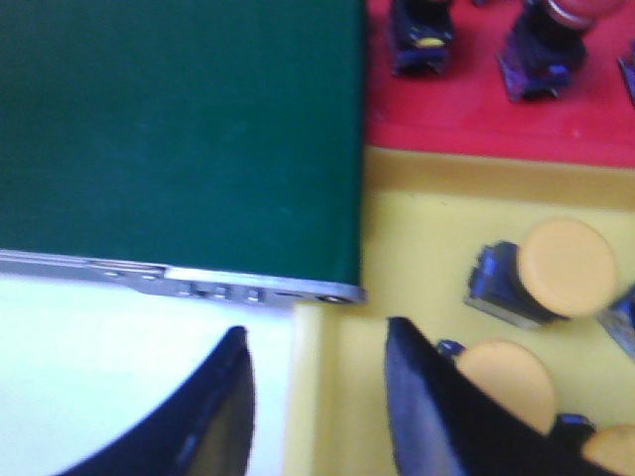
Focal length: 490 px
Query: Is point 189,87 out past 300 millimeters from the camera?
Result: no
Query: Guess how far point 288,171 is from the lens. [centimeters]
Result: ~21.3 centimeters
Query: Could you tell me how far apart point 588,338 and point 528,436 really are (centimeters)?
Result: ~23.0 centimeters
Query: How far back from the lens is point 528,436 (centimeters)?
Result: ~6.9 centimeters
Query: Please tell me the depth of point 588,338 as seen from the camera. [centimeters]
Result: ~26.4 centimeters
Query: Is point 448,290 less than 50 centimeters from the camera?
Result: yes
